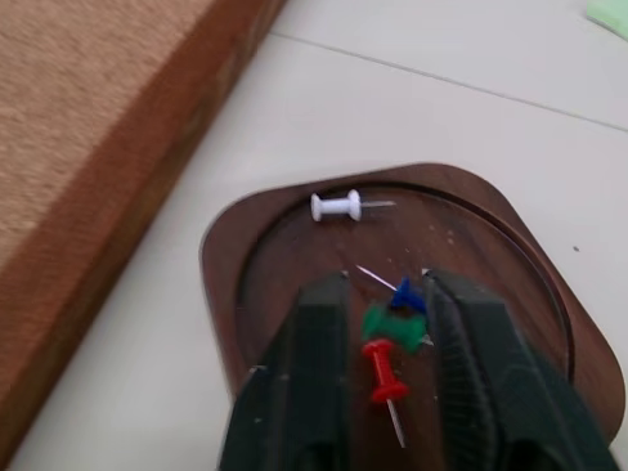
Input: how far is pixel (449, 287) from the reddish-brown tray near (249, 242) in real life
Report lengths in m. Number only.
Output: 0.06
Input: Which is farther out, pixel (94, 94) or the reddish-brown tray near (249, 242)?
Output: pixel (94, 94)
Input: At what distance from the camera does pixel (484, 299) appear in m? Number only.
Output: 0.08
Input: Answer this for the image: pixel (449, 287) closer to the camera than pixel (120, 45)? True or false?
Output: True
Input: Which is the more distant of pixel (212, 57) and pixel (116, 192)?
Output: pixel (212, 57)
